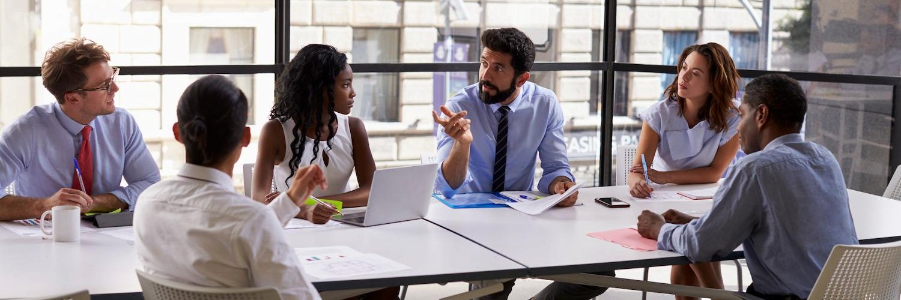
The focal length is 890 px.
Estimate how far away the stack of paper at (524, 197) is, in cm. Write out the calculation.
Edge pixels: (500, 195), (550, 195)
True size across the line of sight ≈ 19.4 cm
Size in the image = 550 − 500 = 50 px
Depth = focal length × true size ÷ size in the image = 890 × 19.4 ÷ 50 = 345.3 cm
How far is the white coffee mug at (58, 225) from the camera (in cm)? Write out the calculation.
Edge pixels: (39, 223), (80, 223)
True size across the line of sight ≈ 12.0 cm
Size in the image = 80 − 39 = 41 px
Depth = focal length × true size ÷ size in the image = 890 × 12.0 ÷ 41 = 260.5 cm
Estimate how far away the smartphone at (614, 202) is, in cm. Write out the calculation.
Edge pixels: (596, 202), (627, 202)
True size across the line of sight ≈ 11.6 cm
Size in the image = 627 − 596 = 31 px
Depth = focal length × true size ÷ size in the image = 890 × 11.6 ÷ 31 = 333.0 cm
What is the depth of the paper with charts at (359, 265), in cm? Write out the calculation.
Edge pixels: (304, 272), (409, 267)
True size across the line of sight ≈ 28.5 cm
Size in the image = √((409 − 304)² + (272 − 267)²) = 105 px
Depth = focal length × true size ÷ size in the image = 890 × 28.5 ÷ 105 = 241.6 cm
